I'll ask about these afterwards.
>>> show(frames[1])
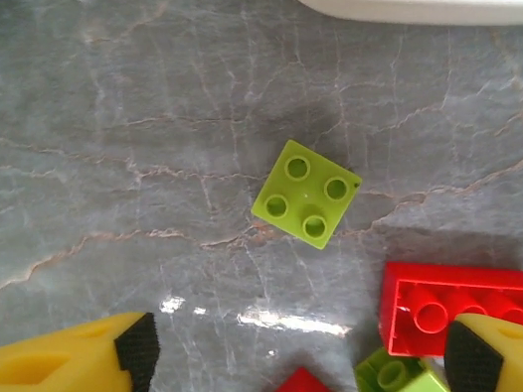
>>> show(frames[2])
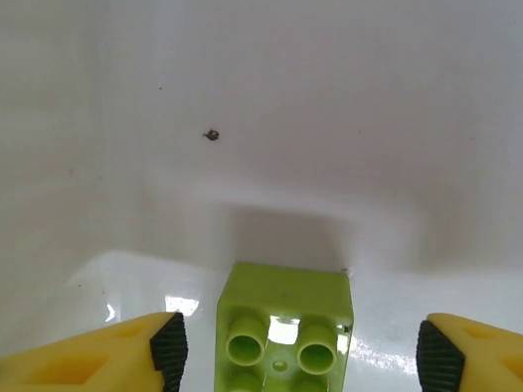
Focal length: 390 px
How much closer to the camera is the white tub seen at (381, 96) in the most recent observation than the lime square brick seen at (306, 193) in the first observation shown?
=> 2.2 inches
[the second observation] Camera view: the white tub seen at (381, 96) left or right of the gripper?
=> right
